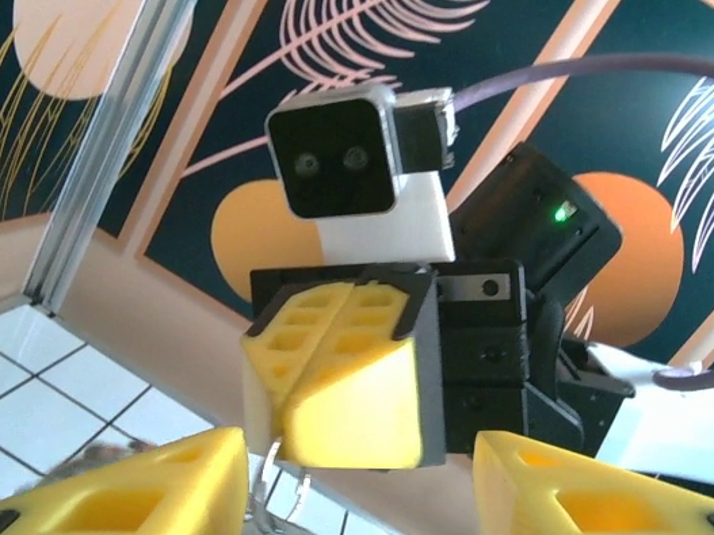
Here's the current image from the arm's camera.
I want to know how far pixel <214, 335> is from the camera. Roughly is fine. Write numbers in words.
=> seventy-five centimetres
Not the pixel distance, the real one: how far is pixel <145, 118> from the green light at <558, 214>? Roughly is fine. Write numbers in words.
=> sixty centimetres
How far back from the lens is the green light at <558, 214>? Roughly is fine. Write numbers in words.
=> twenty-five centimetres
